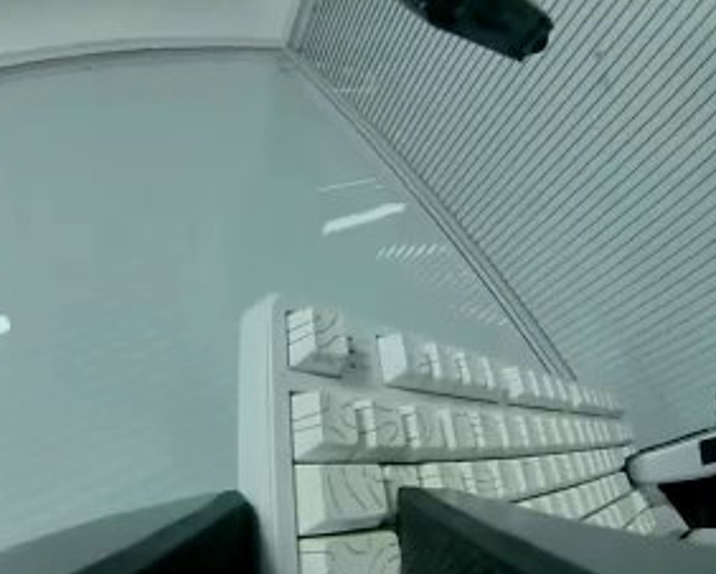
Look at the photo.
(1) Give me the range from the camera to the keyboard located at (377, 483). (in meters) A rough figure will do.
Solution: 0.11
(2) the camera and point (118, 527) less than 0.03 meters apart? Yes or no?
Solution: No
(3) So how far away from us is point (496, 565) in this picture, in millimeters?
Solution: 65
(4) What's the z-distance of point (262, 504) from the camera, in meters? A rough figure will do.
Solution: 0.10
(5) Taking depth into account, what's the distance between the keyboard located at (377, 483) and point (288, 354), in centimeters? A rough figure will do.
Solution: 5
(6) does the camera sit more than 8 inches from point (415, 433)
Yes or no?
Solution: No
